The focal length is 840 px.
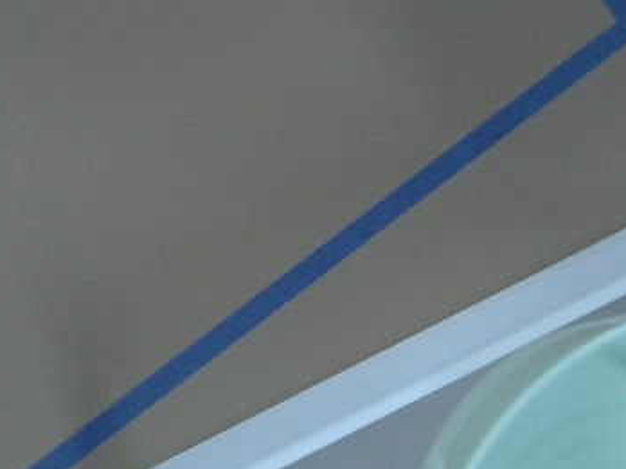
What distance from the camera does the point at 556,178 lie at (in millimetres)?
343

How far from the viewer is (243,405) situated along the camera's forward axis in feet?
1.154

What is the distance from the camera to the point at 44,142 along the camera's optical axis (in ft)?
1.134

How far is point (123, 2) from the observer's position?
0.342 metres

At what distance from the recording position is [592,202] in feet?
1.126

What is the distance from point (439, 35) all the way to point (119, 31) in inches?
5.18

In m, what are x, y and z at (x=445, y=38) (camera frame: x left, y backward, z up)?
(-0.055, -0.340, 0.081)

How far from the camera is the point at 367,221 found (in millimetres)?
345

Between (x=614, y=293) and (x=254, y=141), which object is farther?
(x=254, y=141)

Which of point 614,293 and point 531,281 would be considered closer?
point 614,293

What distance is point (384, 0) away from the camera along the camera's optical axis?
340 millimetres

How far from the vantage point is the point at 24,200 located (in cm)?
34.7

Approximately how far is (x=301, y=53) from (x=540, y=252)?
12.9 cm

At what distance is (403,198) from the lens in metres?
0.344

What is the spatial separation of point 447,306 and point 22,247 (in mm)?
175

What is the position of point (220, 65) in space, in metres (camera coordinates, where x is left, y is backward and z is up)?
(0.038, -0.342, 0.070)

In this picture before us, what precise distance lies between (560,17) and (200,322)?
7.69 inches

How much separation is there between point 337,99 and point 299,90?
16 millimetres

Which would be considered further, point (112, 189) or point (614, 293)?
point (112, 189)

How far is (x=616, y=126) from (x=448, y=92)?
71 millimetres

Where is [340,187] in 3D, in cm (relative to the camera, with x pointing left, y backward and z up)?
(-1.2, -34.4, 1.9)
